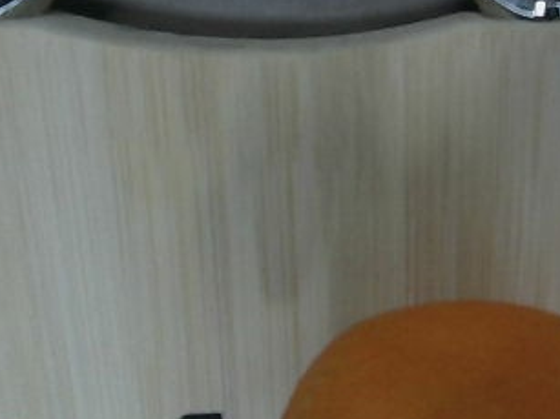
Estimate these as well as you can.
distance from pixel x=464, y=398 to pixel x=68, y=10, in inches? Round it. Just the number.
4
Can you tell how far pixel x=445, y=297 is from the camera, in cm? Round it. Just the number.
17
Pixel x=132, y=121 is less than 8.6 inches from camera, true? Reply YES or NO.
YES
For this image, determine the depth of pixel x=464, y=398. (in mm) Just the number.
124
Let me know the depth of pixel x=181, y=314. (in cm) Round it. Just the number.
18
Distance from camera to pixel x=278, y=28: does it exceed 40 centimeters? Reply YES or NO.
NO
